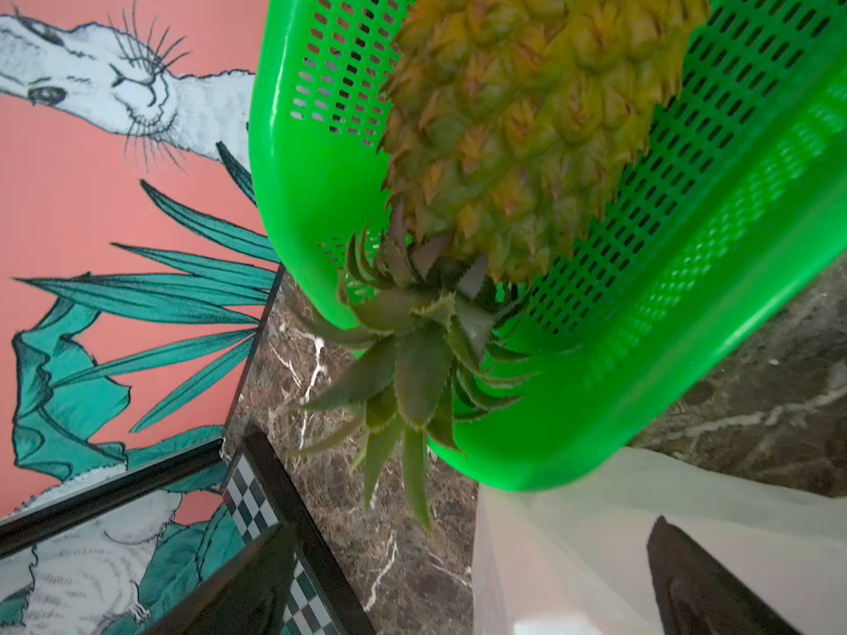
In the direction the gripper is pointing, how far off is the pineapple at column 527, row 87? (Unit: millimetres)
71 millimetres
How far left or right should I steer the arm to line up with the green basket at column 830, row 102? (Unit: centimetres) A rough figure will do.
13 centimetres to the right
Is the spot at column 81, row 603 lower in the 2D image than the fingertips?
Yes
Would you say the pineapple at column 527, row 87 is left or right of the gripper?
Right
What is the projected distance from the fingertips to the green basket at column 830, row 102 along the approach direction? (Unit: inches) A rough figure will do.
4 inches
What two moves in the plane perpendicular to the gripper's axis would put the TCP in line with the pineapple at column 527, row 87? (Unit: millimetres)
16 millimetres to the right, 101 millimetres up
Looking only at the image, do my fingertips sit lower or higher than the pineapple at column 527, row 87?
Lower
